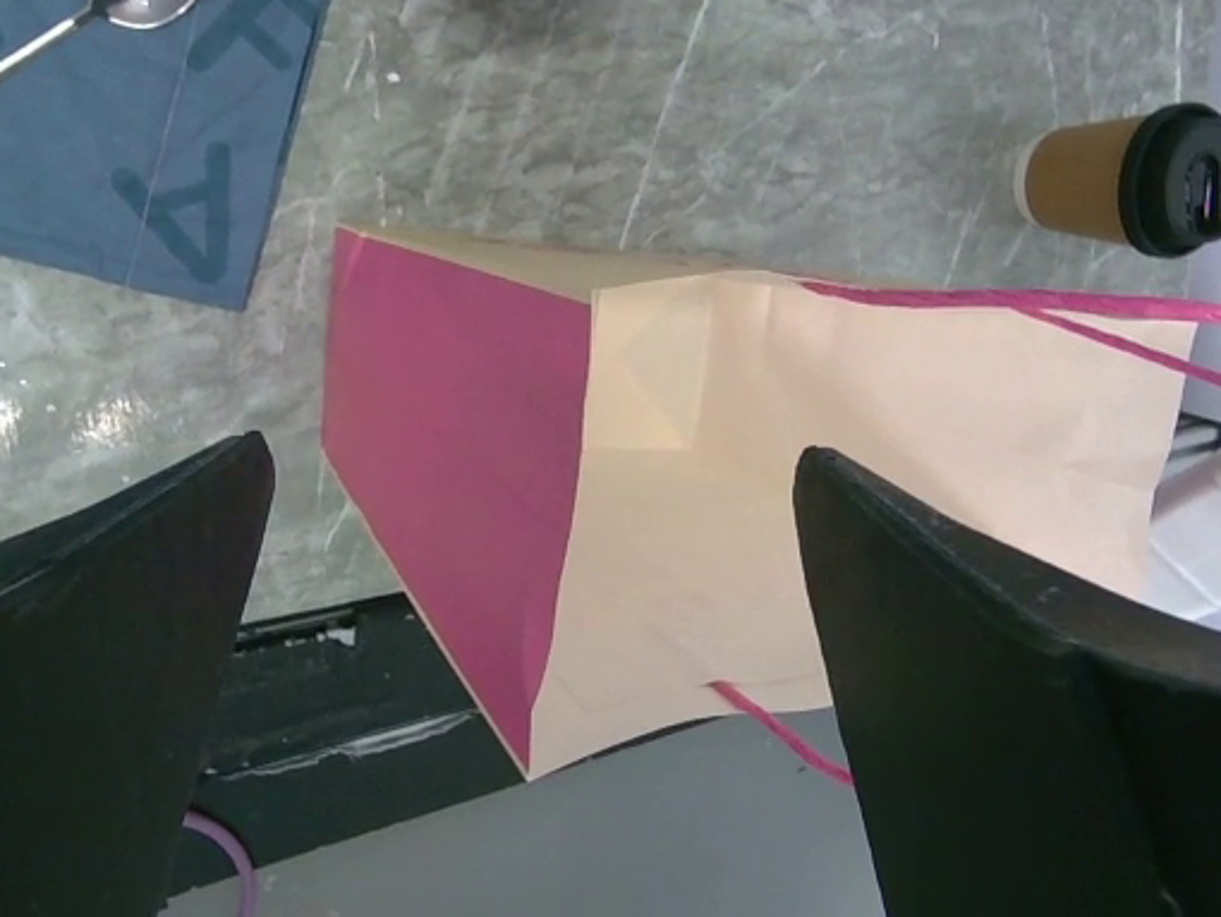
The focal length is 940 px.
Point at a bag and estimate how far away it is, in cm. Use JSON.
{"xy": [566, 432], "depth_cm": 20.4}
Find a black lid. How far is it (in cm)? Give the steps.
Position in the image: (1183, 175)
Opposite edges: (1164, 256), (1202, 105)
Size in the image = √((1202 − 1164)² + (256 − 105)²) = 156 px
Real size ≈ 8.5 cm
Distance from the camera = focal length × real size / size in the image = 940 × 8.5 / 156 = 51.2 cm
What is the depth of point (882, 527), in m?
0.11
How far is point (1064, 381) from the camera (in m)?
0.25
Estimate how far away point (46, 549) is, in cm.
9.6
